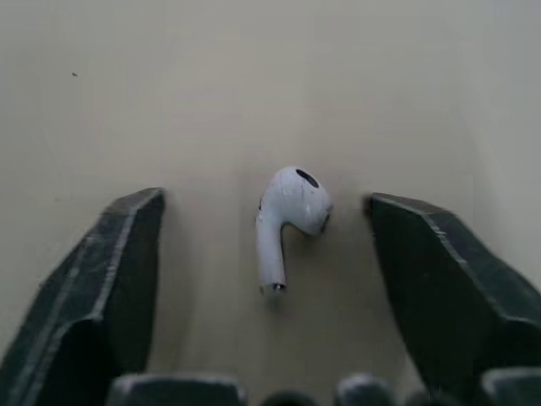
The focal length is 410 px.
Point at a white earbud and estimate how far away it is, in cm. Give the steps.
Pixel: (293, 196)
Edge pixels: (258, 267), (314, 178)
Apparent span = √((314 − 258)² + (267 − 178)²) = 105 px
Actual span ≈ 2.4 cm
Depth = focal length × actual span ÷ apparent span = 410 × 2.4 ÷ 105 = 9.4 cm
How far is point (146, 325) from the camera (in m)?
0.075
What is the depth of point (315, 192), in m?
0.094
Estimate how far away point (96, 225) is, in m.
0.074
